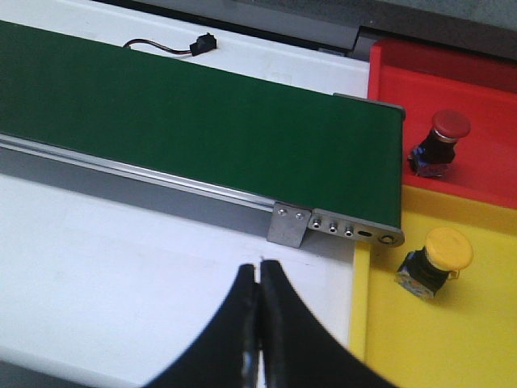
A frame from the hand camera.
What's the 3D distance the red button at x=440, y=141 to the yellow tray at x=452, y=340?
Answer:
About 0.191 m, straight-line.
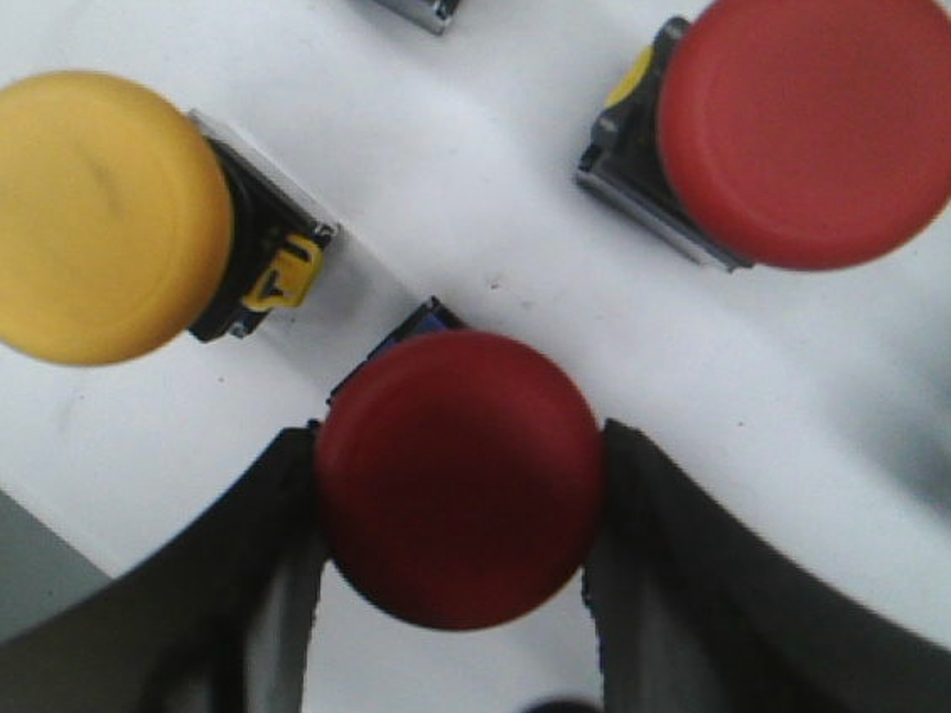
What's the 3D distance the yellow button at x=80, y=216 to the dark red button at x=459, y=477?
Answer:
About 0.059 m, straight-line.
